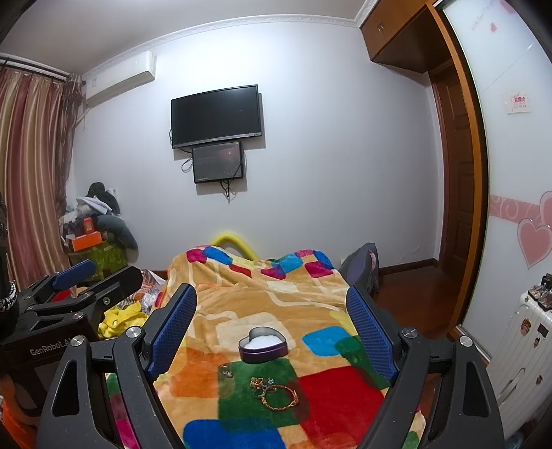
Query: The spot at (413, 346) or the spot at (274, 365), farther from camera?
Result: The spot at (274, 365)
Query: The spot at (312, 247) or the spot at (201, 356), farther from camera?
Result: The spot at (312, 247)
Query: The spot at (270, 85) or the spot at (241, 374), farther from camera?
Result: The spot at (270, 85)
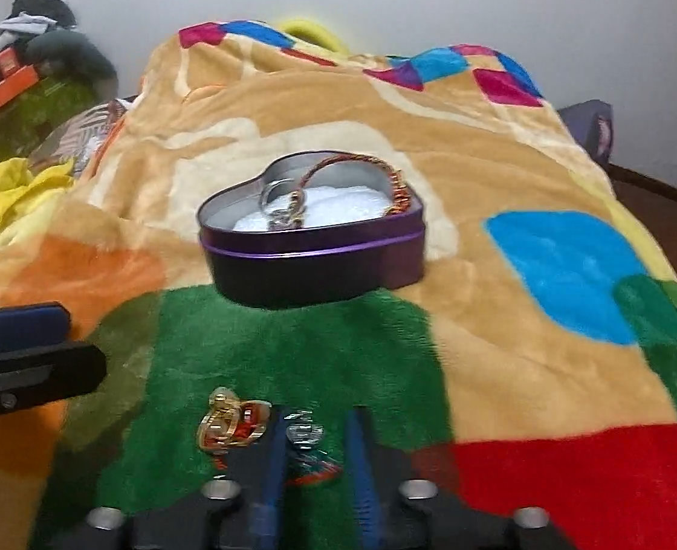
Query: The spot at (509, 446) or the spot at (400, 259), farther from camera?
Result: The spot at (400, 259)
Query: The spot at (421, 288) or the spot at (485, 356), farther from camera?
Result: The spot at (421, 288)
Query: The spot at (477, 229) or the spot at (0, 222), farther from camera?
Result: The spot at (0, 222)
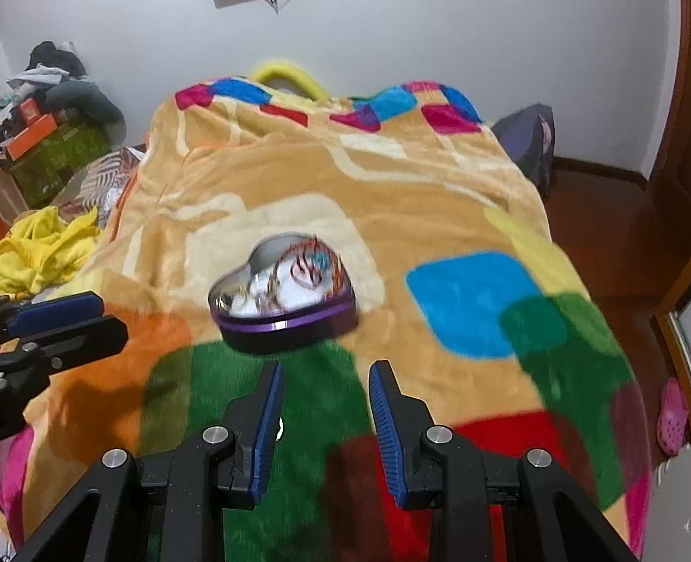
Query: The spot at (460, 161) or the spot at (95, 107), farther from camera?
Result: The spot at (95, 107)
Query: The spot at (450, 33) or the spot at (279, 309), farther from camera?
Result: The spot at (450, 33)
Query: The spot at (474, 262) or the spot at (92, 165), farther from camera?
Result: The spot at (92, 165)
